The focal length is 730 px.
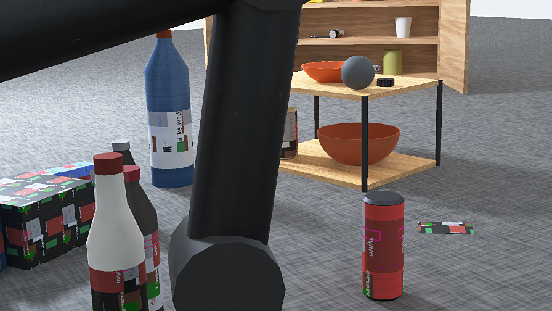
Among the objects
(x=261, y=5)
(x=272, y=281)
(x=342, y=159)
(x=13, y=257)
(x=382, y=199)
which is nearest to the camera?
(x=261, y=5)

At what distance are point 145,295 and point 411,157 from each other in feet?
3.071

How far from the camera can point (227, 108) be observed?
622 millimetres

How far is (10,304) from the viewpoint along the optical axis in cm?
95.4

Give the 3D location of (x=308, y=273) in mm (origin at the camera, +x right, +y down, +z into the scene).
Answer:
(46, 165, 1026)

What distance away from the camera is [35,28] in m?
0.543

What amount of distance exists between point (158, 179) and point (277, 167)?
0.838 m

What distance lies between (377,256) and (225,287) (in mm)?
326

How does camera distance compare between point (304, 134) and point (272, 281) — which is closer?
point (272, 281)

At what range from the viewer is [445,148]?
1720mm

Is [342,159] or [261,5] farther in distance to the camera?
[342,159]

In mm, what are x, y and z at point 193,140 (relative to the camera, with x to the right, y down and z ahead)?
(-213, -39, 1883)

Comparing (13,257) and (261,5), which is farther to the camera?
(13,257)

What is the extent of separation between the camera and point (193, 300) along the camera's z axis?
633 mm

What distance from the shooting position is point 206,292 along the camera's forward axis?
63.4 cm

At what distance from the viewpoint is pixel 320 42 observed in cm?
283.0

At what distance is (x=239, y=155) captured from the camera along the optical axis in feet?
2.060

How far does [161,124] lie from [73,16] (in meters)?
0.883

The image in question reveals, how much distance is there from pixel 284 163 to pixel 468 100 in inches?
39.02

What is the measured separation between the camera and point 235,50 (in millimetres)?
612

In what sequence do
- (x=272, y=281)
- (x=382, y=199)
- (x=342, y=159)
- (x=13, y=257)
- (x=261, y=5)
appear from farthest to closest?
(x=342, y=159), (x=13, y=257), (x=382, y=199), (x=272, y=281), (x=261, y=5)

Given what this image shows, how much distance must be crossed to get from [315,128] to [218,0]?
121.6cm

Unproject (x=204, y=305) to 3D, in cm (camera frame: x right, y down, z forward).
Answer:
(-6.3, 13.1, 63.6)
